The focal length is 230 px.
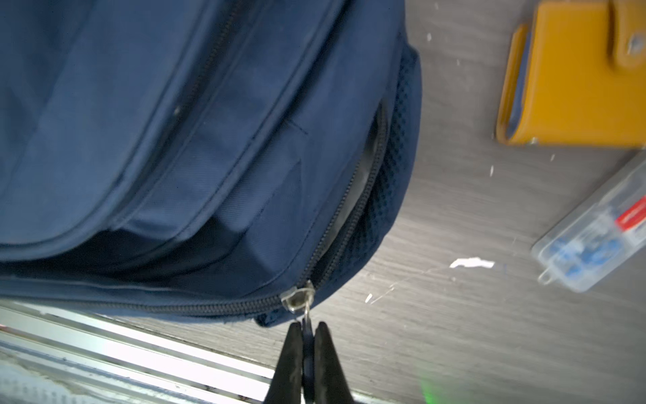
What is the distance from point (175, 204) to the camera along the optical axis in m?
0.11

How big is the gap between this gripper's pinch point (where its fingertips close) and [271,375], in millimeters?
183

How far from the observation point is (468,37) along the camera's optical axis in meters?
0.15

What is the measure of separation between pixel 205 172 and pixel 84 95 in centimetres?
5.1

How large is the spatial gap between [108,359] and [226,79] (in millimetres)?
315

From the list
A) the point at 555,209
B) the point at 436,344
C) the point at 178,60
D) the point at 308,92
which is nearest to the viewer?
the point at 178,60

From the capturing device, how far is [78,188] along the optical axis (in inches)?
3.75

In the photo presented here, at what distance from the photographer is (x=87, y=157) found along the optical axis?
92mm

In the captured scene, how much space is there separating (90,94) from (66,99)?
1.1 centimetres

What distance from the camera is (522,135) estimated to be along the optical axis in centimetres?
14.2

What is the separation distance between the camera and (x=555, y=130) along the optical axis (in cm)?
13.8

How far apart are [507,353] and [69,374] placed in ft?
1.49

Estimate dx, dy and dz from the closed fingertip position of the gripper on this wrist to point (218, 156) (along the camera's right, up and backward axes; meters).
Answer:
(-0.044, 0.071, -0.014)

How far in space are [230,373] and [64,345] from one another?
0.19 meters

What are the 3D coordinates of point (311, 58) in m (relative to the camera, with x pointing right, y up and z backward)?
(-0.001, 0.063, -0.105)

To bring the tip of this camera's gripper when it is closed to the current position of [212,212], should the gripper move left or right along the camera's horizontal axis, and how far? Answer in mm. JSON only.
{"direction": "left", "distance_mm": 51}

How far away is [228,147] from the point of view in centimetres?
10.8

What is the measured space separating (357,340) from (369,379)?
0.04 m

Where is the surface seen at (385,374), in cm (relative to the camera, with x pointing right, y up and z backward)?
(7.0, -15.6, -21.8)

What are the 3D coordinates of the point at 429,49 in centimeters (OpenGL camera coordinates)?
(7.9, 9.6, -15.2)

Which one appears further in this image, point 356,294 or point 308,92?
point 356,294

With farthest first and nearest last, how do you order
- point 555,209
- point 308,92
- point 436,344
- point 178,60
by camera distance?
1. point 436,344
2. point 555,209
3. point 308,92
4. point 178,60

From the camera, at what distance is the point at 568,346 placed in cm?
19.5

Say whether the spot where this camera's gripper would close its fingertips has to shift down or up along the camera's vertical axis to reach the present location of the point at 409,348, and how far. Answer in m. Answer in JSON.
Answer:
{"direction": "down", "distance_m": 0.077}

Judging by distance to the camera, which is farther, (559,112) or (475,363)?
(475,363)

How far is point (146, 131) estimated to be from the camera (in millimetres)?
88

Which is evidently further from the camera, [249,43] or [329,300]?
[329,300]
